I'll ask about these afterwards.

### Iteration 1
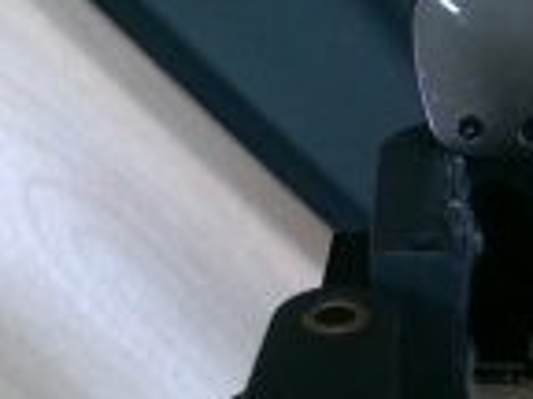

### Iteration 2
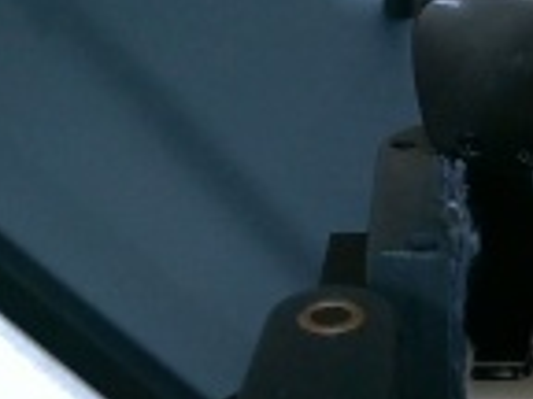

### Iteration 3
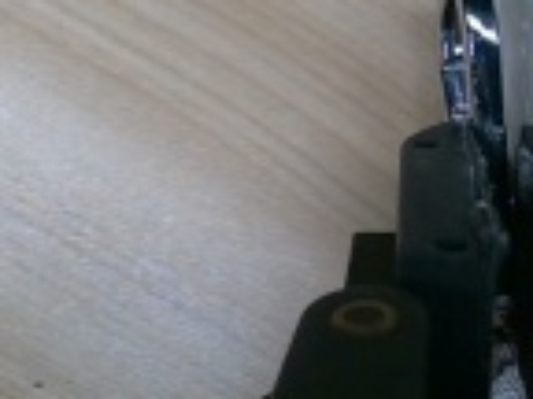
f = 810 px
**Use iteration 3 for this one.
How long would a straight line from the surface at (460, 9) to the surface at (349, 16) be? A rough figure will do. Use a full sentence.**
The direct distance between the surface at (460, 9) and the surface at (349, 16) works out to 3 centimetres.

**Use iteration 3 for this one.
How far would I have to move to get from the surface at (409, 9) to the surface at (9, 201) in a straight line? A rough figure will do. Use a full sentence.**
The estimated distance from the surface at (9, 201) to the surface at (409, 9) is 7 centimetres.

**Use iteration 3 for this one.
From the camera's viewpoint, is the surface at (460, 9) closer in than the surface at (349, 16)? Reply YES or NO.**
YES.

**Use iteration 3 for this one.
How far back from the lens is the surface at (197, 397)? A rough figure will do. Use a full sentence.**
The distance from the camera to the surface at (197, 397) is 13 centimetres.

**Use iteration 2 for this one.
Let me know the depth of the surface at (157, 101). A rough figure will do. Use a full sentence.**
As far as I can tell, the surface at (157, 101) is 26 centimetres from the camera.

